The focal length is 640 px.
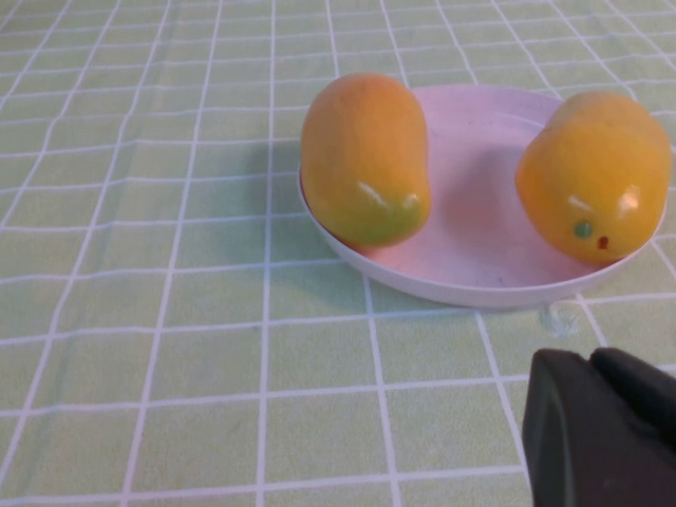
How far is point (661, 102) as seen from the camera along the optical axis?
0.425 metres

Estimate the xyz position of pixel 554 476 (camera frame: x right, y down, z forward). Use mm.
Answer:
(25, 23, 72)

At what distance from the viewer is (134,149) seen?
40.7 cm

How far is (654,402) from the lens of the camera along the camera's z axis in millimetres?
90

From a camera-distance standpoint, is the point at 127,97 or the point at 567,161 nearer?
the point at 567,161

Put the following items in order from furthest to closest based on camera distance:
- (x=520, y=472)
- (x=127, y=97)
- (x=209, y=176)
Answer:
(x=127, y=97)
(x=209, y=176)
(x=520, y=472)

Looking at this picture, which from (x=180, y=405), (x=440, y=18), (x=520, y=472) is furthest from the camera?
(x=440, y=18)

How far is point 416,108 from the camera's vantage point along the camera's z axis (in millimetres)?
321

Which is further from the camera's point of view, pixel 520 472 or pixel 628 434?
pixel 520 472

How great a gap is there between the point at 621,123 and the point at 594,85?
17.4 centimetres

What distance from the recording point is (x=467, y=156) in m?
0.384

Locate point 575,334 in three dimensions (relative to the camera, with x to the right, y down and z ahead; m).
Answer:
(0.105, 0.029, 0.281)

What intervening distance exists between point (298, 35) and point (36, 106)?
21.0cm

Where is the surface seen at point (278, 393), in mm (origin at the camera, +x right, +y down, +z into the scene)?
(-23, 51, 263)

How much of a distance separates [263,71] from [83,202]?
184 millimetres

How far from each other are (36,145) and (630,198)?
0.350m

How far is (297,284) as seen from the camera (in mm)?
310

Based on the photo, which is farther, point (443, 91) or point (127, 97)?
point (127, 97)

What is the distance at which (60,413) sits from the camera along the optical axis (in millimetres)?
260

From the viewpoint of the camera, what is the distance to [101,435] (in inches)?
9.90

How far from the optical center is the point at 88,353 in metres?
0.282

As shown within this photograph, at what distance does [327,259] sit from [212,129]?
15.3 cm

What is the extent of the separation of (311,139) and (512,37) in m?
0.267
